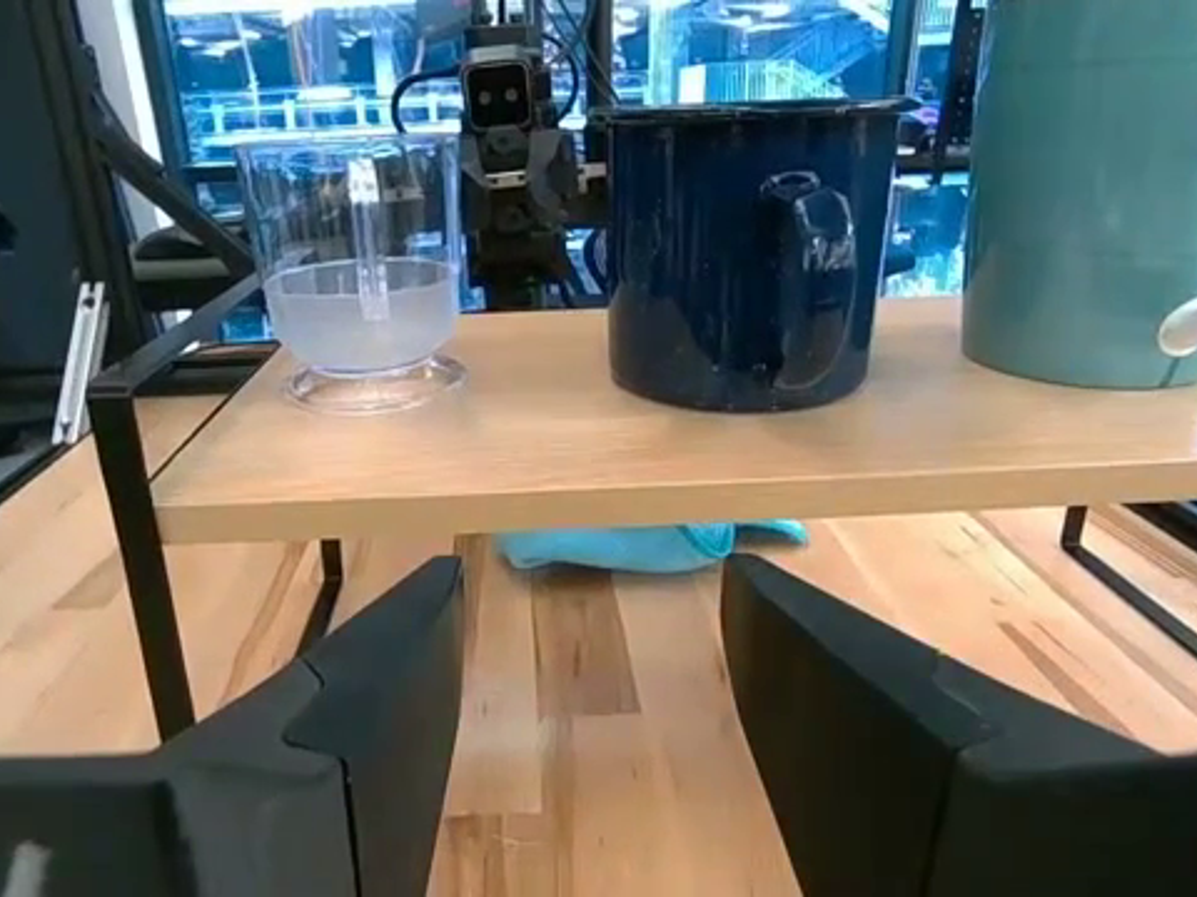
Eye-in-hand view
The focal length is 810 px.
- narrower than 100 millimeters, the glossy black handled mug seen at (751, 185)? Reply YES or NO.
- YES
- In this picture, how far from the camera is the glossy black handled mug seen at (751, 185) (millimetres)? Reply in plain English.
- The z-distance from the camera to the glossy black handled mug seen at (751, 185) is 220 millimeters.
